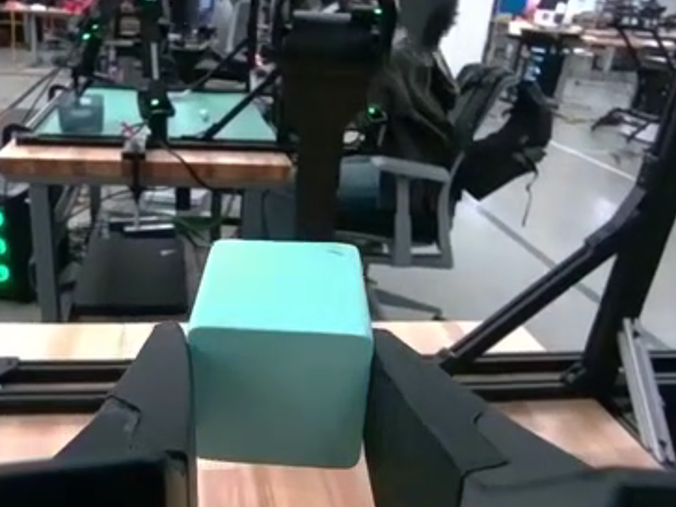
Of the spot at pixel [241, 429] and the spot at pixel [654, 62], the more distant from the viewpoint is the spot at pixel [654, 62].
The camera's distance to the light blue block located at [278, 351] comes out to 3.8 inches.
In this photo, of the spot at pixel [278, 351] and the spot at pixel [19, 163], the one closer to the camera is the spot at pixel [278, 351].
